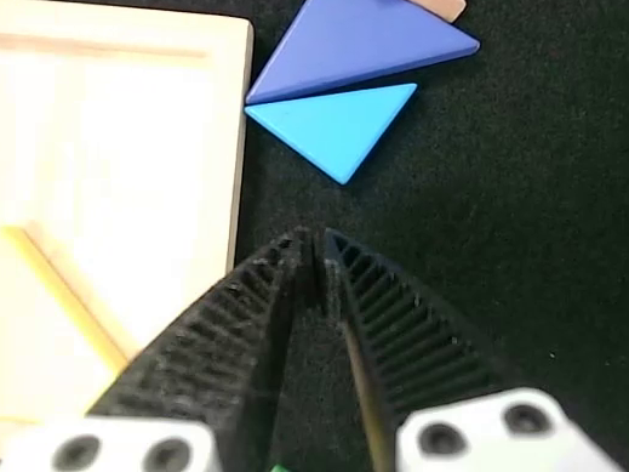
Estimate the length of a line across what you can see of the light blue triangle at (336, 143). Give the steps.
Real size ≈ 2.5 cm
Edge pixels: (330, 95), (342, 184)
Size in the image = sqrt((342 - 330)^2 + (184 - 95)^2) = 90 px
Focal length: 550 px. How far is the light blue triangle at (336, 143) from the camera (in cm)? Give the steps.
Depth = focal length * real size / size in the image = 550 * 2.5 / 90 = 15.3 cm
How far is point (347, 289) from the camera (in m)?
0.114
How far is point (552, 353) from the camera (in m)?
0.158
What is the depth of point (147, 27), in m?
0.157
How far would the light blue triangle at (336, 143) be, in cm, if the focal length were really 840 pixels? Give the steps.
Depth = focal length * real size / size in the image = 840 * 2.5 / 90 = 23.3 cm
